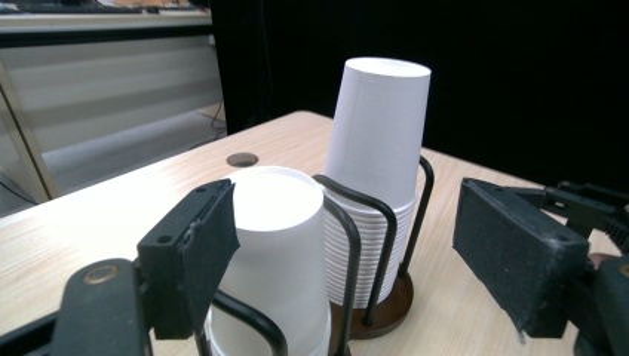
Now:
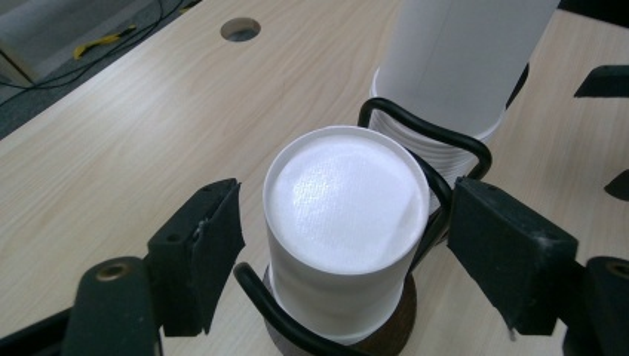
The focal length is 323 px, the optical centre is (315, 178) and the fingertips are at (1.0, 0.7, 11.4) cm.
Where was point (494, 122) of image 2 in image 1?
[407, 202]
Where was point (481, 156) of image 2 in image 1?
[389, 218]
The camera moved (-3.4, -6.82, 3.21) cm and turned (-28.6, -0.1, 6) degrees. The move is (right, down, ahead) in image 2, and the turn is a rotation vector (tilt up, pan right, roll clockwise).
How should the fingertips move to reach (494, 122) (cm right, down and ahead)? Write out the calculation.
Same point in image 1: (407, 202)
Lens distortion: small
With the camera's turn undone = (407, 202) rotated by (28.6, 0.1, -6) degrees = (410, 21)
Disparity in y = 21 − 122 = -101 px
Pixels from centre = 21 − 178 = -157 px
Depth = (focal length × move down − pixels from centre × move ahead) ÷ disparity = (323 × (-6.82) − (-157) × 3.21) ÷ (-101) = (-2202.86 − (-503.97)) ÷ (-101) = -1698.89 ÷ (-101) = 16.8 cm
Right of the camera = (x − centre x) × depth ÷ focal length = (494 − 315) × 16.8 ÷ 323 = 9.3 cm
Down from the camera = (y − centre y) × depth ÷ focal length = (122 − 178) × 16.8 ÷ 323 = -2.9 cm
Offset = (right, down, depth) − fingertips = (9.3, -2.9, 16.8) − (1.0, 0.7, 11.4) = (8.3, -3.6, 5.4) cm
Would the fingertips close on that exact spot? no
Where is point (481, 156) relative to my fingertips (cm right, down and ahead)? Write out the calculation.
Same point in image 1: (389, 218)
Lens distortion: small
With the camera's turn undone = (389, 218) rotated by (28.6, 0.1, -6) degrees = (390, 42)
Disparity in y = 42 − 156 = -114 px
Pixels from centre = 42 − 178 = -136 px
Depth = (focal length × move down − pixels from centre × move ahead) ÷ disparity = (323 × (-6.82) − (-136) × 3.21) ÷ (-114) = (-2202.86 − (-436.56)) ÷ (-114) = -1766.3 ÷ (-114) = 15.5 cm
Right of the camera = (x − centre x) × depth ÷ focal length = (481 − 315) × 15.5 ÷ 323 = 8.0 cm
Down from the camera = (y − centre y) × depth ÷ focal length = (156 − 178) × 15.5 ÷ 323 = -1.1 cm
Offset = (right, down, depth) − fingertips = (8.0, -1.1, 15.5) − (1.0, 0.7, 11.4) = (7.0, -1.8, 4.1) cm
Would the fingertips close on that exact spot? no
